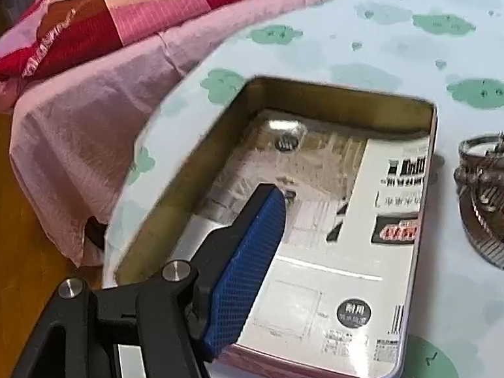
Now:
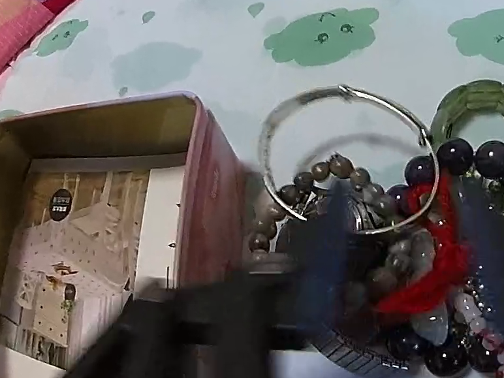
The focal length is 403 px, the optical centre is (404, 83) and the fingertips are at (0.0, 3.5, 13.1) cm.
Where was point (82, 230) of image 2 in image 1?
[307, 161]
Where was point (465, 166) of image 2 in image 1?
out of view
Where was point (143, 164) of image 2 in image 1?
[363, 134]
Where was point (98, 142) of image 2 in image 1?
[327, 112]
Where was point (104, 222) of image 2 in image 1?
[328, 160]
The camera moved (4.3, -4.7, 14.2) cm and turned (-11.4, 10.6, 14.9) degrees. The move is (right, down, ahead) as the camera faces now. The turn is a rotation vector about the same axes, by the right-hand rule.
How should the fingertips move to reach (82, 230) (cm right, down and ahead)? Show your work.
In image 1: (307, 161)
Lens distortion: too large to triangulate
Estimated depth ≈ 14.0 cm
Right of the camera ≈ -15.8 cm
Down from the camera ≈ 7.2 cm
From the fingertips = (right, down, depth) − fingertips = (-15.8, 7.2, 14.0) − (0.0, 3.5, 13.1) = (-15.8, 3.7, 0.9) cm
Would closing now pinch that exact spot? no
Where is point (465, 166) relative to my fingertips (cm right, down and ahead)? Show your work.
In image 1: out of view, so can't triangulate
Estimated depth ≈ 13.7 cm
Right of the camera = (x − centre x) × depth / focal length = (465 − 404) × 13.7 / 403 = 2.1 cm
Down from the camera = (y − centre y) × depth / focal length = (166 − 83) × 13.7 / 403 = 2.8 cm
From the fingertips = (right, down, depth) − fingertips = (2.1, 2.8, 13.7) − (0.0, 3.5, 13.1) = (2.1, -0.7, 0.6) cm
Would closing now pinch that exact spot? maybe
